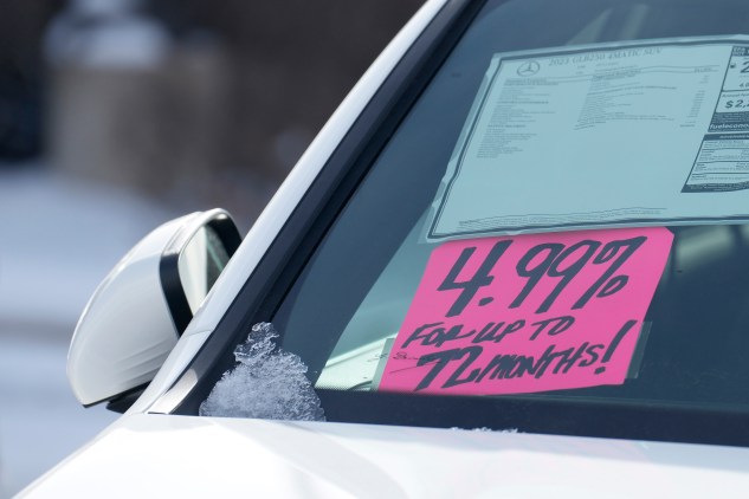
**Question:** So how far away from us is the handwritten sign located at (529, 312) in this picture?
**Answer:** Close to 160 centimetres.

**Question:** So how far away from us is the window sticker located at (683, 131) in this picture?
**Answer:** Close to 168 centimetres.

**Question:** So how far away from us is the mirror housing in this picture?
**Answer:** Close to 170 centimetres.

**Question:** So how far away from us is the ice patch in this picture?
**Answer:** Close to 160 centimetres.

